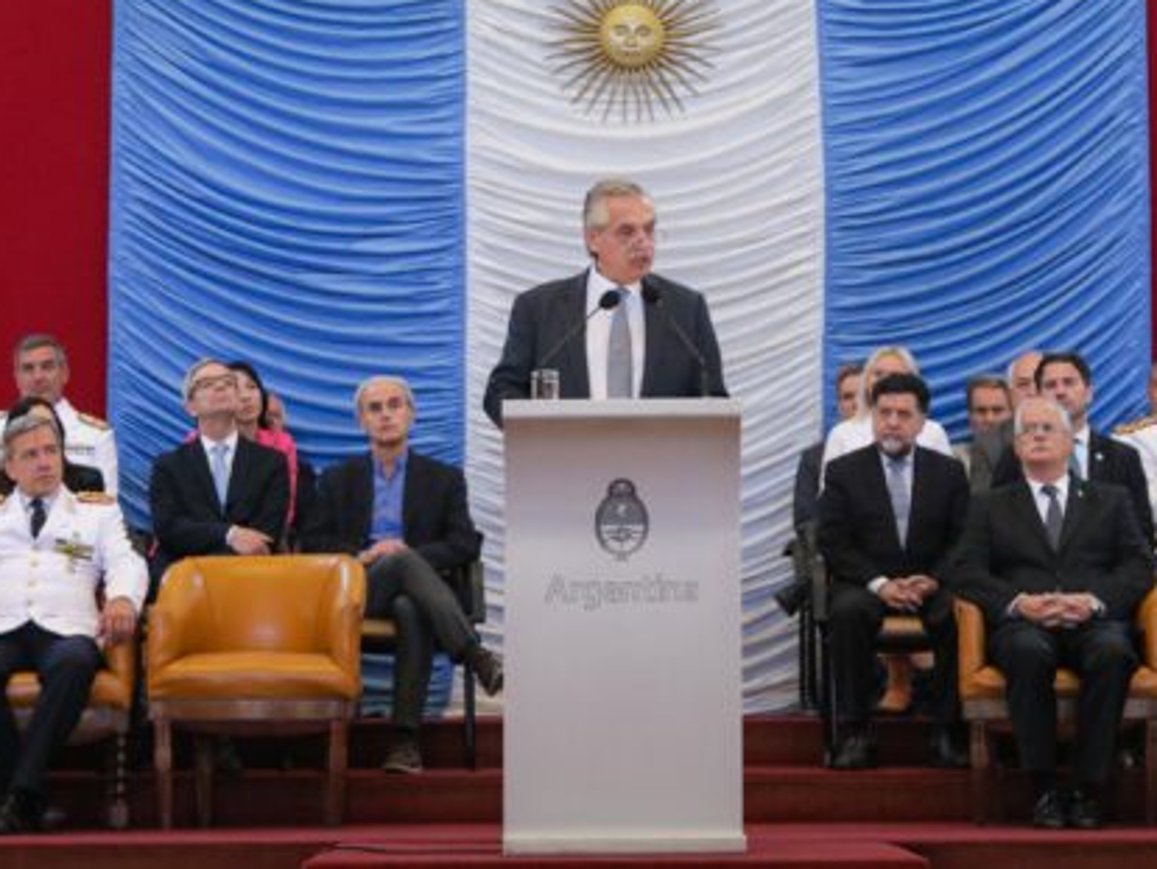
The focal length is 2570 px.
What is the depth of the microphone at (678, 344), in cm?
541.4
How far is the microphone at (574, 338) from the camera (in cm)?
546.9
